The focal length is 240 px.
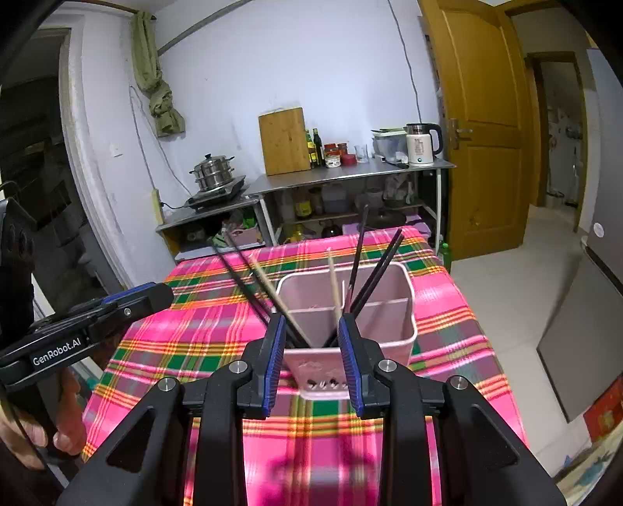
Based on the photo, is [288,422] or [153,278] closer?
[288,422]

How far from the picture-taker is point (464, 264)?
57.41 inches

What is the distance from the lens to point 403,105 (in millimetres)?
1304

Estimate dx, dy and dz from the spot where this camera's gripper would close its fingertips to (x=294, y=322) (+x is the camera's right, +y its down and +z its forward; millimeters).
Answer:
(-19, 33, 141)

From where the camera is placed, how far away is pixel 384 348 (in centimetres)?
21.5

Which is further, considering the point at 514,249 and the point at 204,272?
the point at 514,249

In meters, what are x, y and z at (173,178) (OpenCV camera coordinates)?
(-1.013, -0.619, 1.500)

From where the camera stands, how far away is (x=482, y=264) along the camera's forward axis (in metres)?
1.41

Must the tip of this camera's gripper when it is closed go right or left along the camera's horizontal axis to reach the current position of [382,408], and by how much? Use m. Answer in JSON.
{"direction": "right", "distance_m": 0.022}

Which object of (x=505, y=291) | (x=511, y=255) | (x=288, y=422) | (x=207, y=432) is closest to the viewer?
(x=207, y=432)

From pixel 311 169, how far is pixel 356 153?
1.038ft

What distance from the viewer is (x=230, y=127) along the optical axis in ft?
4.76

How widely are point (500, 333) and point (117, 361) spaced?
1576 mm

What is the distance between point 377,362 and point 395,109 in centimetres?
174.3

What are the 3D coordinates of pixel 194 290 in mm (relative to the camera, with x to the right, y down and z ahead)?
(-301, 75, 574)

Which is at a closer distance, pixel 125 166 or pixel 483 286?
pixel 125 166

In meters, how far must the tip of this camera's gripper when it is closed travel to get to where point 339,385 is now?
0.18

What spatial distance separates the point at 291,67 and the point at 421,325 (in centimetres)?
167.9

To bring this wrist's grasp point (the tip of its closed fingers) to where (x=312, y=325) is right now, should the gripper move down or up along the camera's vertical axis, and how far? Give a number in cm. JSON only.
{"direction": "down", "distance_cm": 3.8}

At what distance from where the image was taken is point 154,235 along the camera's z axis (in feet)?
4.29

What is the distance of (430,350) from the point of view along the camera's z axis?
0.30m

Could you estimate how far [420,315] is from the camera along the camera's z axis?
363 millimetres

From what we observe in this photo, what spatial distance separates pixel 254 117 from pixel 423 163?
1.14 meters

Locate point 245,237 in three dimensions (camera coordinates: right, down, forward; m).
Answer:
(-0.378, -0.144, 1.374)

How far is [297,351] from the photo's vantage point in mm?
232

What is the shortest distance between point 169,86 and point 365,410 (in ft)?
6.88

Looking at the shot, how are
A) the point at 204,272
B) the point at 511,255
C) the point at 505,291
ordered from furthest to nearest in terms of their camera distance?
the point at 511,255 > the point at 505,291 > the point at 204,272
